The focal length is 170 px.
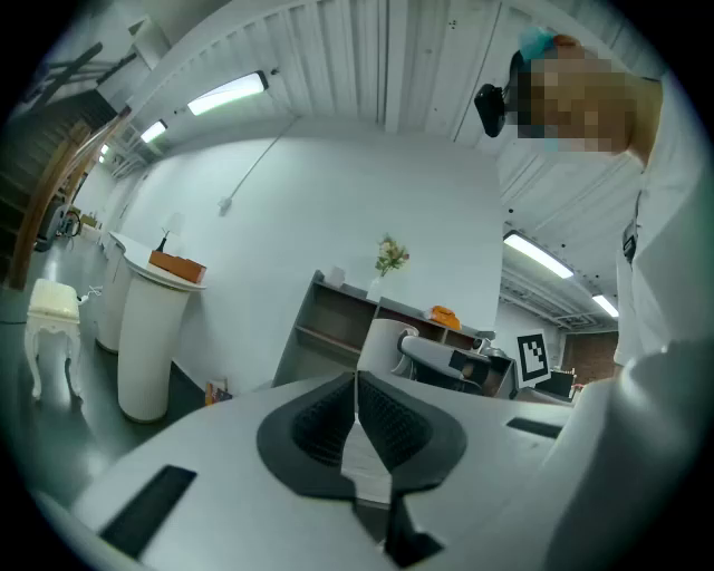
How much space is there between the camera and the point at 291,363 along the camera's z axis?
0.770 meters

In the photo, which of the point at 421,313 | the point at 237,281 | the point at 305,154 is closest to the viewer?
the point at 421,313

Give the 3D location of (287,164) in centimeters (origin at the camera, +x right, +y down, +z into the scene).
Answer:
(-60.2, -103.5, 118.8)

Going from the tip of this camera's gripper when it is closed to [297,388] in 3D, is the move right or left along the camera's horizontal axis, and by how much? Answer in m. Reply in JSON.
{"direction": "left", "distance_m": 0.041}

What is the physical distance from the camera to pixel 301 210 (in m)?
1.037

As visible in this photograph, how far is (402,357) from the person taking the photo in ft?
0.669

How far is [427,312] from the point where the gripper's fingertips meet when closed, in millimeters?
695

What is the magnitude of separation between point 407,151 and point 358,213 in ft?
2.568

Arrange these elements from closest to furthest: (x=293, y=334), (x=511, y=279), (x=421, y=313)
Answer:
(x=293, y=334) < (x=421, y=313) < (x=511, y=279)

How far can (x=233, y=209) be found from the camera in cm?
110.9

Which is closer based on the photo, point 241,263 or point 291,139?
point 241,263

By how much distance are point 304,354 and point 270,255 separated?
24.47 inches

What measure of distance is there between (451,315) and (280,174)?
155.7 cm

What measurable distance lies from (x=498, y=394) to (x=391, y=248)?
2.096ft

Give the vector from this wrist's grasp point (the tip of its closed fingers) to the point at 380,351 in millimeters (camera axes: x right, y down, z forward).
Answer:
(23, 36, 108)

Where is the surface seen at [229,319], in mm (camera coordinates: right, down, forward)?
(-797, 209, 884)

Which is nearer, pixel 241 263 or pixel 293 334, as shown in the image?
pixel 293 334

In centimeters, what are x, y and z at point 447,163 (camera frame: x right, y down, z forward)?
(71.9, -98.4, 107.9)

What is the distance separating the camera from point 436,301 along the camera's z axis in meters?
0.827

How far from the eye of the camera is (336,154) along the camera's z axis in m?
1.169

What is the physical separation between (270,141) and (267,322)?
186.1cm

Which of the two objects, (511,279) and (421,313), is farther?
(511,279)

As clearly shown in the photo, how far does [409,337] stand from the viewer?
19.1cm

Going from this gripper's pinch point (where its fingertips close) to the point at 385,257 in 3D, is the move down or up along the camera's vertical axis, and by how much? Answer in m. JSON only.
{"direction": "up", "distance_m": 0.176}

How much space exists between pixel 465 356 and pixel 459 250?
3.008 ft

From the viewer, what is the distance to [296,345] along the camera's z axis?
2.537 feet

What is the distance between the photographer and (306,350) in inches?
31.35
